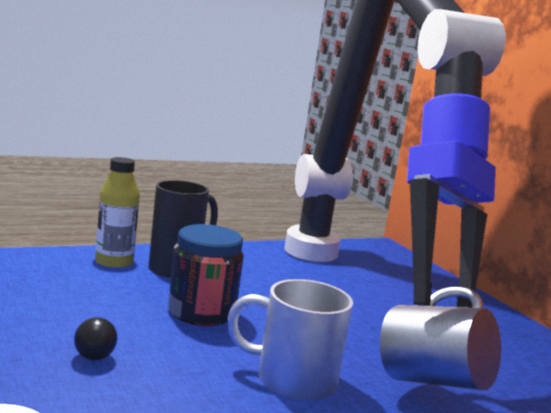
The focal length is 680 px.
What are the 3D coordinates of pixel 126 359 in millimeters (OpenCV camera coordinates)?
(-142, 146, 649)

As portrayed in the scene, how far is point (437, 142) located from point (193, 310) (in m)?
0.307

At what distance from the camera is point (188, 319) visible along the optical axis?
2.407 feet

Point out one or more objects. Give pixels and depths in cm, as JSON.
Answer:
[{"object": "jar", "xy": [205, 274], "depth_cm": 71.8}, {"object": "mug", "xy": [299, 337], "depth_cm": 61.0}, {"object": "bottle", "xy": [118, 215], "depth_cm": 84.8}]

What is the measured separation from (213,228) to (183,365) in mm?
172

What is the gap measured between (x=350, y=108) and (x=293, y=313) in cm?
38.6

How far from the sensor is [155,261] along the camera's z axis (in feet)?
2.825

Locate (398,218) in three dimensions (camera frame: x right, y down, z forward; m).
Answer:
(0.204, 0.020, 1.143)

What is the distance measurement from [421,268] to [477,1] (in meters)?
0.530

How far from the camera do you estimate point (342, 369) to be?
2.269 ft

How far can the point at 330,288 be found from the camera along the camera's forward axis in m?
0.669

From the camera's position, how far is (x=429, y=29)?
2.341 ft

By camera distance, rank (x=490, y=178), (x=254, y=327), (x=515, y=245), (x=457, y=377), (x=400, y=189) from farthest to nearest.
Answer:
(x=400, y=189) > (x=515, y=245) > (x=254, y=327) > (x=490, y=178) > (x=457, y=377)

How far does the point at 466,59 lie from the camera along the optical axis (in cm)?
68.7

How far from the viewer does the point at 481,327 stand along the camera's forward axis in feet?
2.004

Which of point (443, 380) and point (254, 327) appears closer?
point (443, 380)

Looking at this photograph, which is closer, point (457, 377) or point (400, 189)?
point (457, 377)

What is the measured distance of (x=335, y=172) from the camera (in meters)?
0.965
